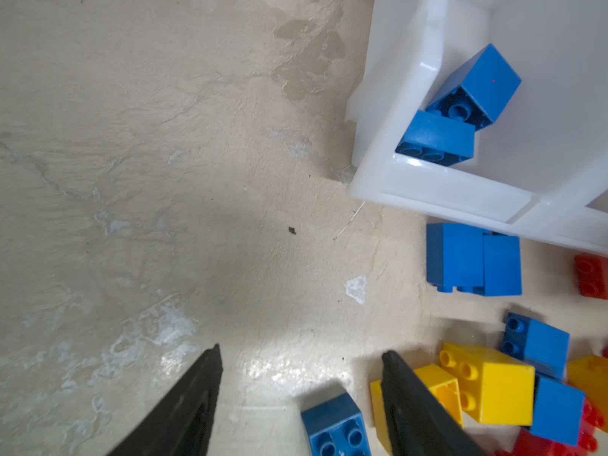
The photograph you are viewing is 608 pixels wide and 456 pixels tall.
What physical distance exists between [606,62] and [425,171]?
0.341 ft

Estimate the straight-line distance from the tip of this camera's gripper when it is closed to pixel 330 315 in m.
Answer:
0.069

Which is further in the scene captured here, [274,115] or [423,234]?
[423,234]

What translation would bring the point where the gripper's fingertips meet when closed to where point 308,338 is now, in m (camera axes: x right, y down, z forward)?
(0.004, 0.014, 0.063)

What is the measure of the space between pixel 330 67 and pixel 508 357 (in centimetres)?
21.4

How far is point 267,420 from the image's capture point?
0.150 metres

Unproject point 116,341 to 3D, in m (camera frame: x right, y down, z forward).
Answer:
(-0.098, 0.055, 0.135)

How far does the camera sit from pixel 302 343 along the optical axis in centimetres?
15.7

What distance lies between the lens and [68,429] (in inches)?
5.05

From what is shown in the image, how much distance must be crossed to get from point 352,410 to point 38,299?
172 mm

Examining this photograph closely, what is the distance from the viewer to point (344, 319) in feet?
0.538

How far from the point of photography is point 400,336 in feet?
0.566

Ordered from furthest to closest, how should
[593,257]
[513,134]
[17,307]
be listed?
[593,257]
[513,134]
[17,307]

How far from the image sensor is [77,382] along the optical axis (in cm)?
13.0

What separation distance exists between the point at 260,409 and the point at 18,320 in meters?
0.130

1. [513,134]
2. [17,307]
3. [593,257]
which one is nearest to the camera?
[17,307]

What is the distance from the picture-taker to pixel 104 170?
0.138m

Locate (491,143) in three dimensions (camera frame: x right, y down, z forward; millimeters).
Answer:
(134, -57, 181)

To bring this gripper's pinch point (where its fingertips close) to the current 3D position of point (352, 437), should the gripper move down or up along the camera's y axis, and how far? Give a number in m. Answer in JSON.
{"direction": "down", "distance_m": 0.057}

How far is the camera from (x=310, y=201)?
16.3 centimetres

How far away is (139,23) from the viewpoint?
0.476 feet

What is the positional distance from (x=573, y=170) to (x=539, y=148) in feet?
0.078

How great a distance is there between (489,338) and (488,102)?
153 mm

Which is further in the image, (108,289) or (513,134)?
(513,134)

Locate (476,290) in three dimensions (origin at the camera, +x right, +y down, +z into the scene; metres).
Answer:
(0.119, 0.040, 0.178)

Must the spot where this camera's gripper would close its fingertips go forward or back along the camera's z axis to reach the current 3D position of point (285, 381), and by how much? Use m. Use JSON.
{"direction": "forward", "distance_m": 0.058}

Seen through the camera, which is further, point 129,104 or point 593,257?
point 593,257
